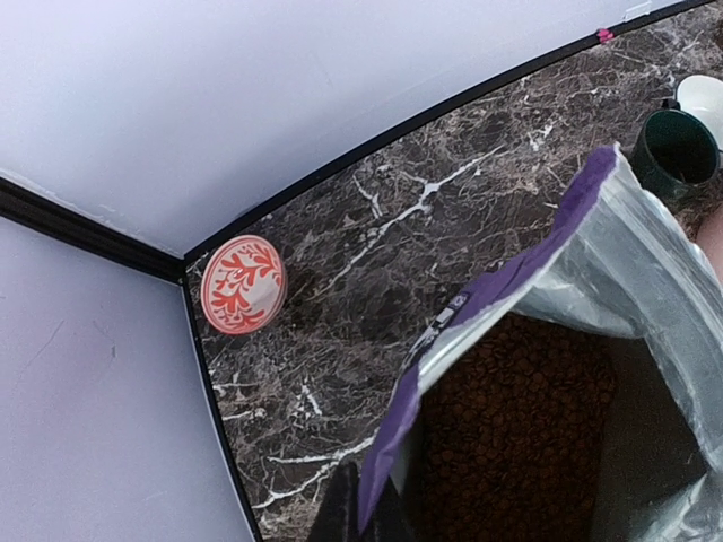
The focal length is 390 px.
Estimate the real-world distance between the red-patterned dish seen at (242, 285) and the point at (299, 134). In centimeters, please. 19.7 cm
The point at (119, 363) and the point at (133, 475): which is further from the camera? The point at (119, 363)
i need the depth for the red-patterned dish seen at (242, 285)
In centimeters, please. 46.8 cm
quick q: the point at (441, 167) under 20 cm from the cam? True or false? False
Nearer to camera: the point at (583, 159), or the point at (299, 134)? The point at (583, 159)
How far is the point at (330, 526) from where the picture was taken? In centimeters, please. 6.3 cm
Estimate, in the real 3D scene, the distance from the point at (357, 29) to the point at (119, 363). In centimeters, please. 46.3 cm
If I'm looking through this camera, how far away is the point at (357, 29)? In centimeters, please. 34.4 cm
